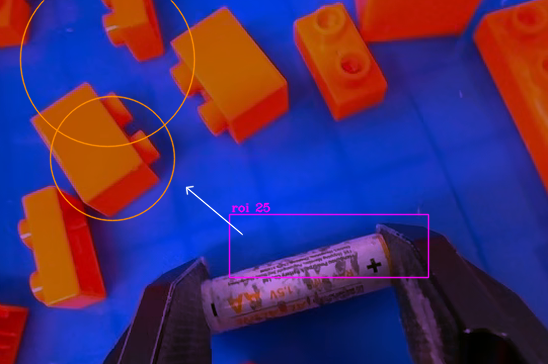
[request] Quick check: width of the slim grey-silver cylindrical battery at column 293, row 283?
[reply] 1.3 centimetres.
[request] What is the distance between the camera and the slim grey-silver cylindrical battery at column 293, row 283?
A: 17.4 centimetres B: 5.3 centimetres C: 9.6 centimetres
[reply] C
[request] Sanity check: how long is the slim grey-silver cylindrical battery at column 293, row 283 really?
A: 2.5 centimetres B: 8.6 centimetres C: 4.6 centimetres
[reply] C
